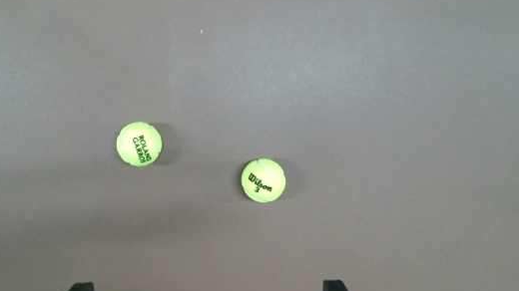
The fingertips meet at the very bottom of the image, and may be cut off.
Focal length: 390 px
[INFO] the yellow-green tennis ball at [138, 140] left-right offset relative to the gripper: Left 12.7 centimeters.
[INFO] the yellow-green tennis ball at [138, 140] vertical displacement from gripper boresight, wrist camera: Up 2.3 centimeters.
